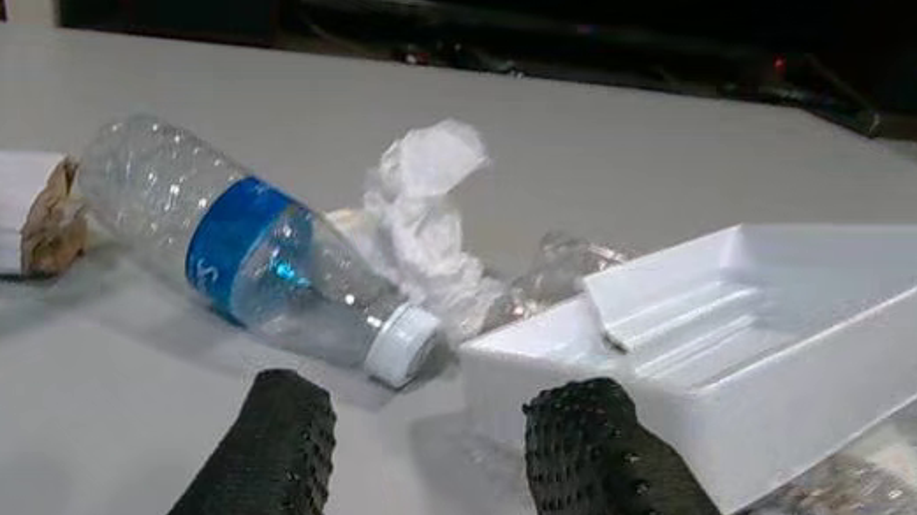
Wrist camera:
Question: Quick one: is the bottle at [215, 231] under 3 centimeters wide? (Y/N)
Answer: N

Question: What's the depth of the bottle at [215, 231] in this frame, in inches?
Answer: 10.1

